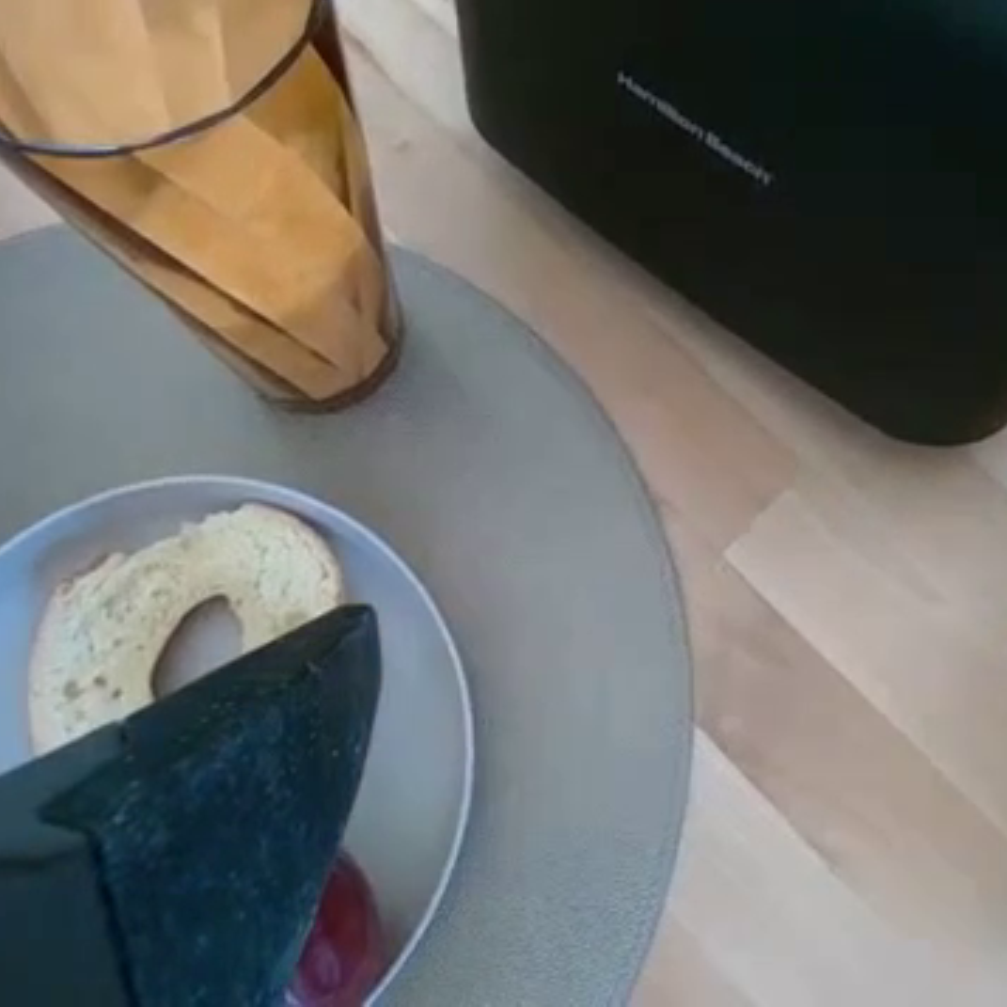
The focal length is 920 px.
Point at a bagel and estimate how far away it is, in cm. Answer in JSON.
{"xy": [249, 557], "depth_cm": 30.6}
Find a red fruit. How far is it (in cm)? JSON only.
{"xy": [342, 963], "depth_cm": 25.1}
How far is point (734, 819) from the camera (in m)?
0.296
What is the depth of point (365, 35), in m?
0.410
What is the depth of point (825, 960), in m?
0.283
